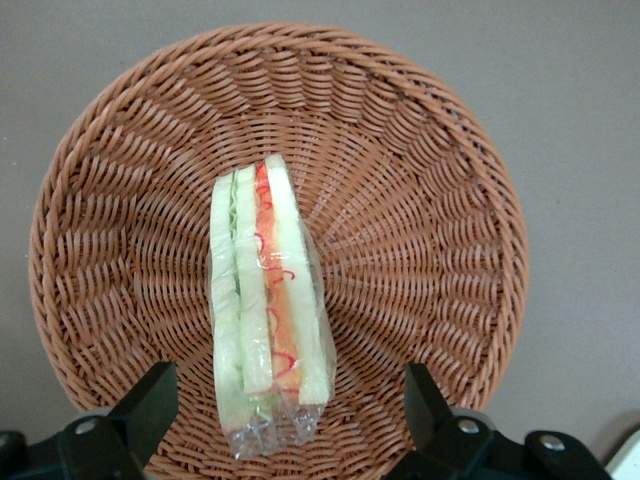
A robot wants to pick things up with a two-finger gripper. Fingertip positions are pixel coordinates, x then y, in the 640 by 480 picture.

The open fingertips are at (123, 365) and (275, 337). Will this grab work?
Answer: No

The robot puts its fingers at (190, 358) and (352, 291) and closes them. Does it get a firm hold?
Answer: Yes

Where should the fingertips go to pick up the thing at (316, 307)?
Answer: [[199, 318], [330, 292]]

